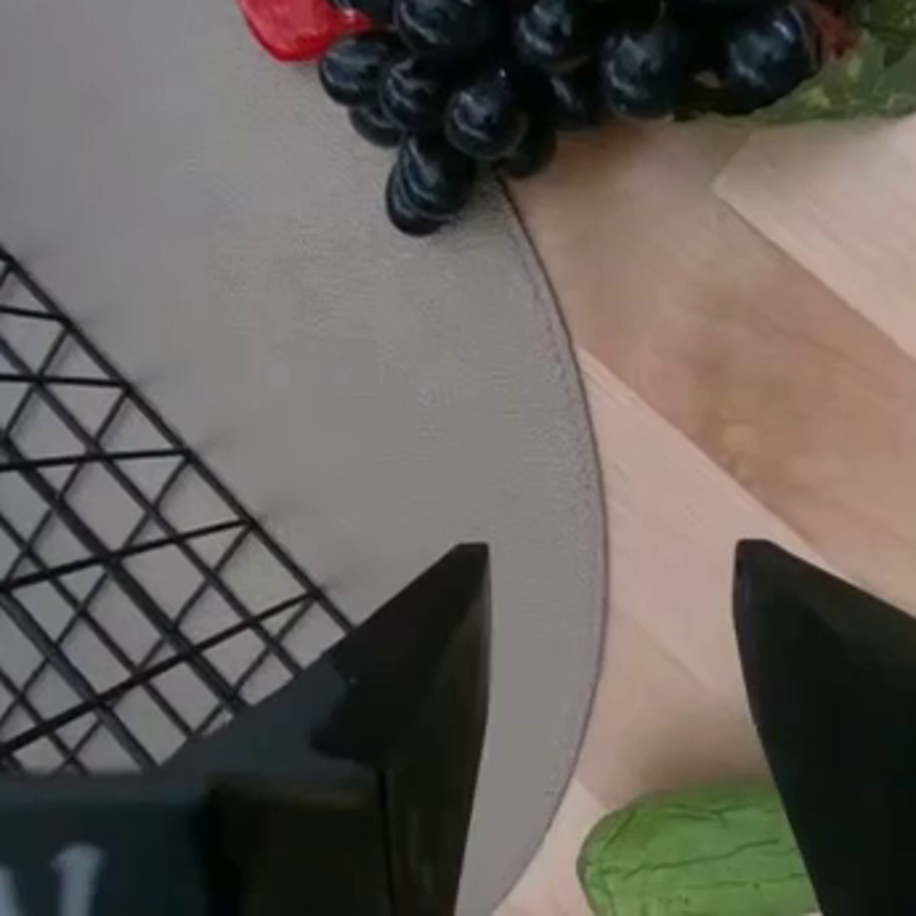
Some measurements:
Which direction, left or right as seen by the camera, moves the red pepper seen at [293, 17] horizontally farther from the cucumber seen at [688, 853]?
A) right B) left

B) left

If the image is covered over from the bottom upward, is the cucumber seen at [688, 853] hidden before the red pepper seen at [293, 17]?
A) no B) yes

B) yes

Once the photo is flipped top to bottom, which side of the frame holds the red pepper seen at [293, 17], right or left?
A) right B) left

B) left

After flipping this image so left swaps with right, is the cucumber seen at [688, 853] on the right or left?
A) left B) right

A) left

